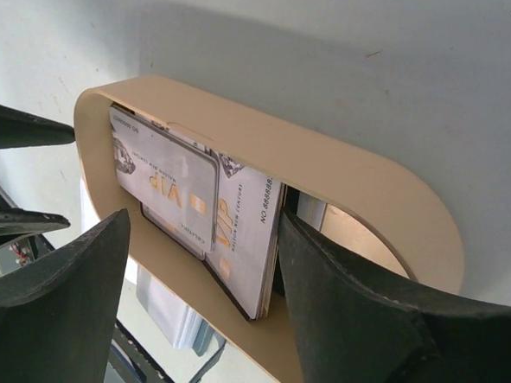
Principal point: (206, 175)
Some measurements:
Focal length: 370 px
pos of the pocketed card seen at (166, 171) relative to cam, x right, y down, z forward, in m (-0.020, -0.002, 0.190)
